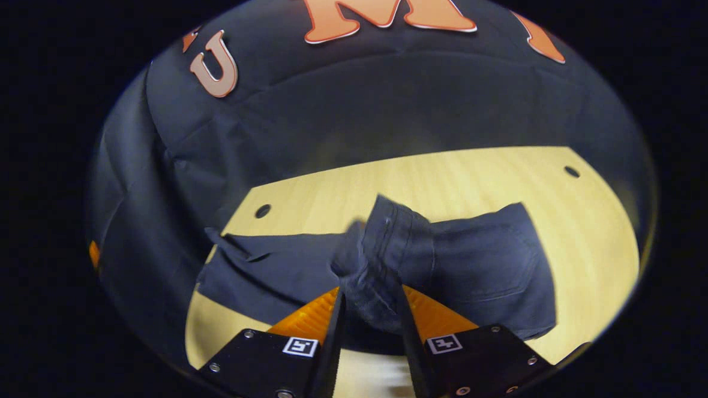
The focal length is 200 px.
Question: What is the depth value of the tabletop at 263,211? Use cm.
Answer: 49 centimeters

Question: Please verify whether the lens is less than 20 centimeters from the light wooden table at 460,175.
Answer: No

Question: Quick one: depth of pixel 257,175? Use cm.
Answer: 59 centimeters

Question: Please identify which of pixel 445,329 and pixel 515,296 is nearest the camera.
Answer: Pixel 445,329

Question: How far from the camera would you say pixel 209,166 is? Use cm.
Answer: 54 centimeters

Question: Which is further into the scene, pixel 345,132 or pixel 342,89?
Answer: Pixel 345,132

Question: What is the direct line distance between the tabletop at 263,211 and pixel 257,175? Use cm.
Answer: 17 centimeters

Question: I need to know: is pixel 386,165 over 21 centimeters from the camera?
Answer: Yes

